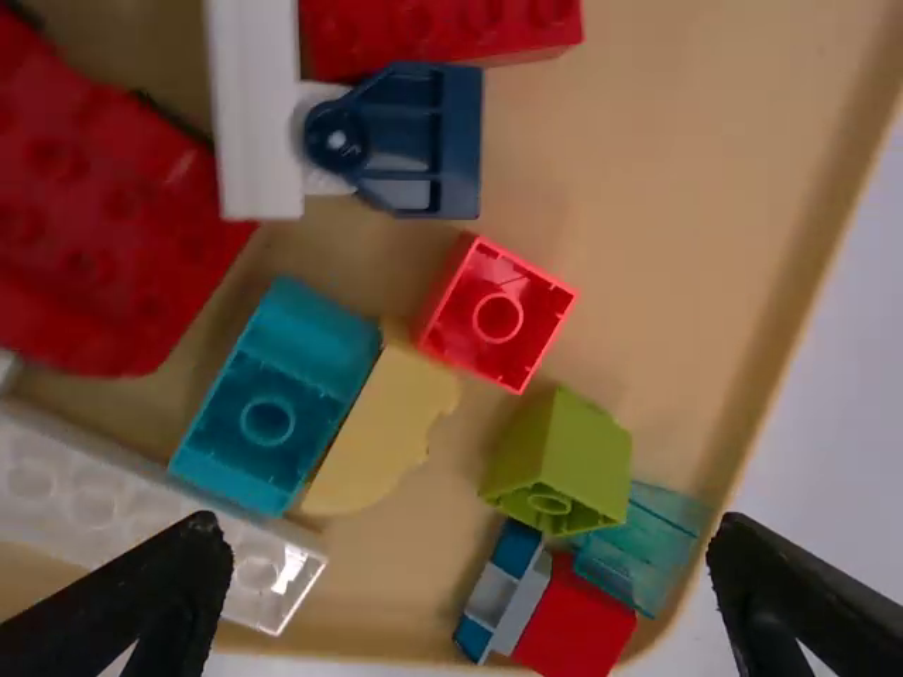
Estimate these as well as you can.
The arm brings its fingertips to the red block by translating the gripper 0.9 centimetres to the right, 1.3 centimetres up and 7.0 centimetres forward.
